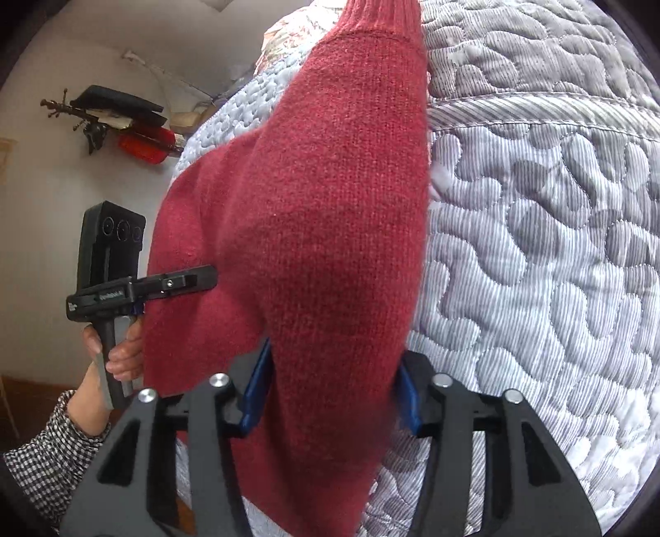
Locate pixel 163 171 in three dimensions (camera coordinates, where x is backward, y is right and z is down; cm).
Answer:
(-177.0, -150.2, -89.3)

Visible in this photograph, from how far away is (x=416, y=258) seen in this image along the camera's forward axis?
87 mm

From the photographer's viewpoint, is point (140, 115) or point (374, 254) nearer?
point (374, 254)

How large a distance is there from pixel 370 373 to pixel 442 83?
142 millimetres

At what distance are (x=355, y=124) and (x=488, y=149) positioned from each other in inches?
2.48

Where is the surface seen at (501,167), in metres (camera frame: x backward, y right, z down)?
(-0.086, 0.075, -0.046)

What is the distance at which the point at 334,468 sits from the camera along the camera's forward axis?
9.1 cm

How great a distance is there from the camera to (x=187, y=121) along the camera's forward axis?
165.9cm

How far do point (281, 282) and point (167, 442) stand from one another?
70 mm

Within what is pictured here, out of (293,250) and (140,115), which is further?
(140,115)

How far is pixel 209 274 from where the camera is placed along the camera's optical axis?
14.8 cm

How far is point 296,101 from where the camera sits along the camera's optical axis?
90 millimetres

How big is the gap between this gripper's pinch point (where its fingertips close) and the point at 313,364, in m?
0.043

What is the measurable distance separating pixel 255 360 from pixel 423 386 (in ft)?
0.203

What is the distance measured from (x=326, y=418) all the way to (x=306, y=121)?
11.6 cm

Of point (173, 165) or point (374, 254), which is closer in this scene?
point (374, 254)

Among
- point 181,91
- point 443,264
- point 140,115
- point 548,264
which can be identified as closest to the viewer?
point 548,264

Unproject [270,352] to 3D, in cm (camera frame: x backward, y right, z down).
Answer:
(-9.8, -2.5, 3.3)

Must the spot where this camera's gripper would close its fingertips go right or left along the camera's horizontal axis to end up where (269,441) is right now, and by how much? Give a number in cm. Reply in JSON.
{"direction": "left", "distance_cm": 3.3}

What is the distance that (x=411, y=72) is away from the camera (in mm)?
81

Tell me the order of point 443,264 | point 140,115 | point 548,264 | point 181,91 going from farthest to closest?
point 181,91, point 140,115, point 443,264, point 548,264

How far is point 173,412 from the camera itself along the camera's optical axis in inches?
2.46

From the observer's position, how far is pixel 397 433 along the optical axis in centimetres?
11.0

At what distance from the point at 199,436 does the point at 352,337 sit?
58 mm

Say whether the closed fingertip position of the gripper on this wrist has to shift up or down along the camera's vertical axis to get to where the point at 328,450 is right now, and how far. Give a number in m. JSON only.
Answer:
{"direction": "down", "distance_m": 0.041}

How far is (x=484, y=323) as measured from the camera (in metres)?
0.095

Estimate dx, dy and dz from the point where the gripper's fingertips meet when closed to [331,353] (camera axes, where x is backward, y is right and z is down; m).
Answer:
(0.044, -0.001, -0.008)
